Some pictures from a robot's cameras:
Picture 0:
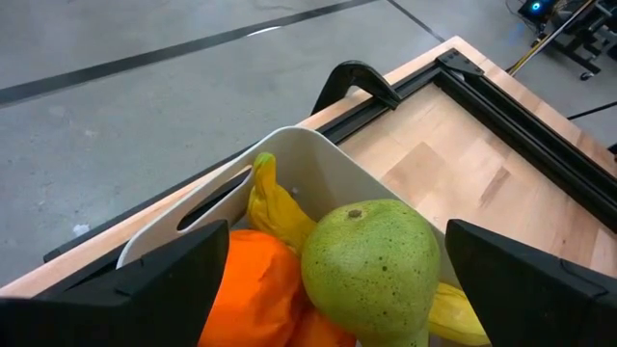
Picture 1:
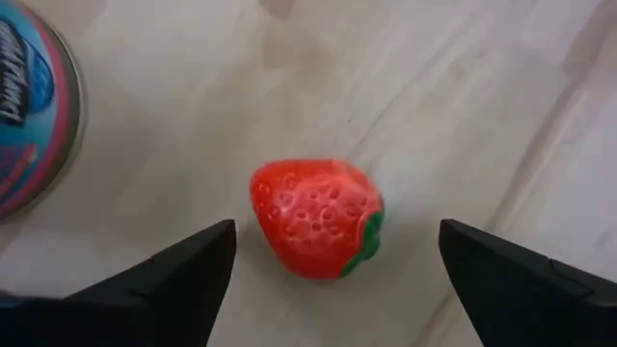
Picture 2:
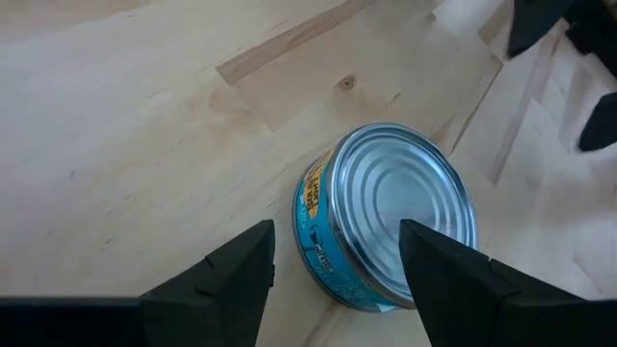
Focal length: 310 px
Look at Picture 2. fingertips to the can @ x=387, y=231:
Right 2.0 cm, down 0.7 cm, forward 1.2 cm
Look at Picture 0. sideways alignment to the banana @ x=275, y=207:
Left 3.3 cm
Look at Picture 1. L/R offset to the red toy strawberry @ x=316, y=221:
Left 0.8 cm
